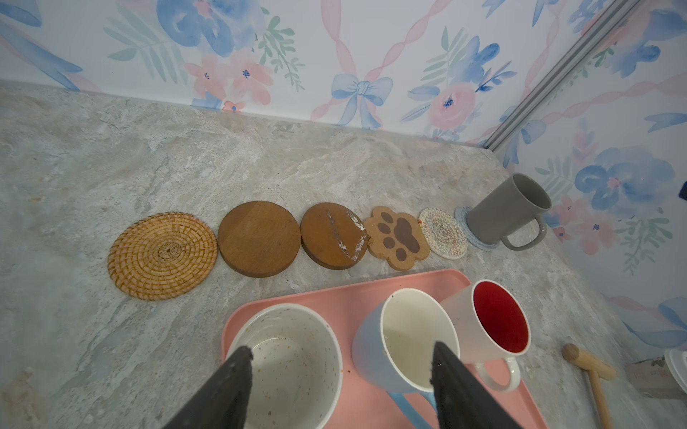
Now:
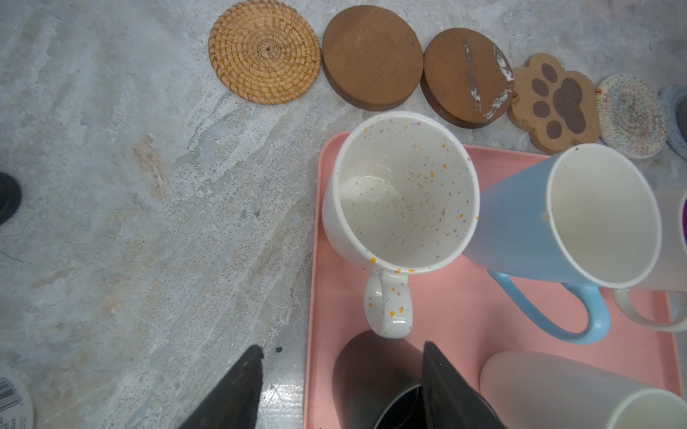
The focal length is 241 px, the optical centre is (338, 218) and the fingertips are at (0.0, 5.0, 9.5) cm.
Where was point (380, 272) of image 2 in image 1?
out of view
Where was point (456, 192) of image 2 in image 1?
[328, 348]
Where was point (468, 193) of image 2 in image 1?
[333, 350]
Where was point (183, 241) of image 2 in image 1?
out of view
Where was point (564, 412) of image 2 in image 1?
out of view
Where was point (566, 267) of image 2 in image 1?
[405, 383]
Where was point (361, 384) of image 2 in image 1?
out of view
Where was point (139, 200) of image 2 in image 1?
out of view
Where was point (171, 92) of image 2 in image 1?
[61, 314]
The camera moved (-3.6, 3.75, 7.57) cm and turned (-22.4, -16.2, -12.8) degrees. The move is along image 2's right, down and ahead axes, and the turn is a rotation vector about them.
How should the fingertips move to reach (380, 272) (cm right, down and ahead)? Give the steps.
Match in image 1: out of view, so can't triangulate
Depth by eye ≈ 14.6 cm
Right of the camera ≈ 2.5 cm
Down from the camera ≈ 3.1 cm
From the fingertips = (right, down, depth) - fingertips = (2.5, 3.1, 14.6) - (0.0, 5.0, 9.5) = (2.5, -1.9, 5.1) cm
Between the fingers? no
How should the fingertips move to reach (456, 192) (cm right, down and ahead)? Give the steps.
Match in image 1: (328, 348)
Lens distortion: small
Without the rotation = (328, 348) rotated by (22.4, 16.2, 12.8) degrees = (379, 247)
Parallax in x = 379 - 456 = -77 px
Pixels from centre = 379 - 338 = 41 px
Depth = (focal length · move right - pixels from centre · move ahead) / parallax = (241 · (-3.6) - 41 · 7.57) / (-77) = (-867.6 - 310.37) / (-77) = -1177.97 / (-77) = 15.3 cm
Right of the camera = (x - centre x) · depth / focal length = (456 - 338) · 15.3 / 241 = 7.5 cm
Down from the camera = (y - centre y) · depth / focal length = (192 - 218) · 15.3 / 241 = -1.7 cm
From the fingertips = (right, down, depth) - fingertips = (7.5, -1.7, 15.3) - (0.0, 5.0, 9.5) = (7.5, -6.7, 5.8) cm
Between the fingers? no
